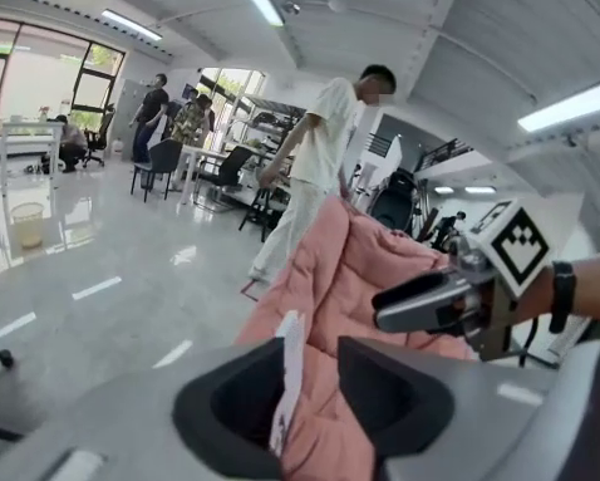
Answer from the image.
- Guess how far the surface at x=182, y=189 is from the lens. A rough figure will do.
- 2.7 meters
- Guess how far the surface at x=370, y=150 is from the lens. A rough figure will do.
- 6.8 meters
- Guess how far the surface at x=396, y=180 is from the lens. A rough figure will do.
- 1.5 meters
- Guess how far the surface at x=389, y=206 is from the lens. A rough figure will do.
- 1.5 meters
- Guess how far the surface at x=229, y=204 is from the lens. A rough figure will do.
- 2.9 meters
